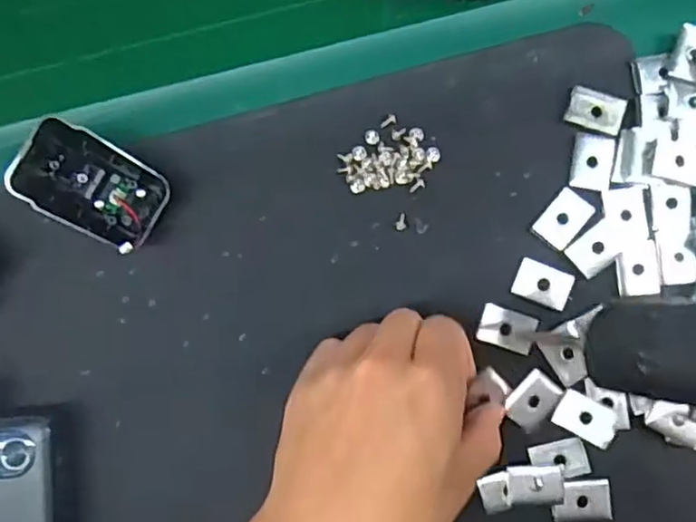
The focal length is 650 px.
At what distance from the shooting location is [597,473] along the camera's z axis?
12.80 inches

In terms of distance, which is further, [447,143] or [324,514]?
[447,143]

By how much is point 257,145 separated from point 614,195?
18.8cm

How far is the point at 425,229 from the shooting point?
1.117 feet

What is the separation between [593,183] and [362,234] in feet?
0.40

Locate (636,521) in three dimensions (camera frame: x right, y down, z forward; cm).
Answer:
(14.4, 13.0, 32.1)

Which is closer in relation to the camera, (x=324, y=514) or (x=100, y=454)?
(x=324, y=514)

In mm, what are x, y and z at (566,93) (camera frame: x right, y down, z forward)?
(115, -88, 339)

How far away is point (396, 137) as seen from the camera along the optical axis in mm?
341

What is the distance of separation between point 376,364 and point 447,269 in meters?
0.09

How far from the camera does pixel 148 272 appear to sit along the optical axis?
1.138 feet

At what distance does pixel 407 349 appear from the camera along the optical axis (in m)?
0.28

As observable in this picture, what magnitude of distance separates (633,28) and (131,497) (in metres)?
0.36

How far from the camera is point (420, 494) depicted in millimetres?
253

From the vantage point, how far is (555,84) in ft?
1.11

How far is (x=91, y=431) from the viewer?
34.3 centimetres

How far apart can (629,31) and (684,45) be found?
2.8cm

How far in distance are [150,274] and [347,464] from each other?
15.9cm

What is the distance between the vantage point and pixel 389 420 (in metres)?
0.26

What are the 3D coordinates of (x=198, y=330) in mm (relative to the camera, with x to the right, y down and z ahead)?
(-80, 37, 345)
